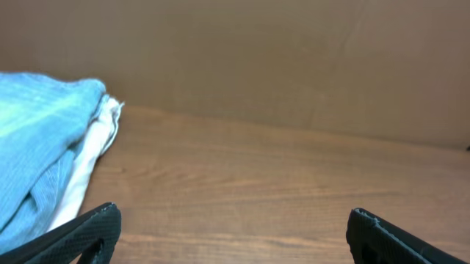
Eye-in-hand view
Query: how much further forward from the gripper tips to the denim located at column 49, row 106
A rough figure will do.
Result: 27 cm along the approach axis.
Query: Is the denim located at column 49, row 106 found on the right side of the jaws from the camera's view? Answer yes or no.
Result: No
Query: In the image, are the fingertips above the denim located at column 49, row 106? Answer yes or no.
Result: No.
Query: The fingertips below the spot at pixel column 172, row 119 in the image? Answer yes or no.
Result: Yes.
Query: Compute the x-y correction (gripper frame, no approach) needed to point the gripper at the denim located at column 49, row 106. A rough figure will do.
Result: The gripper should go 29 cm left and 5 cm down.
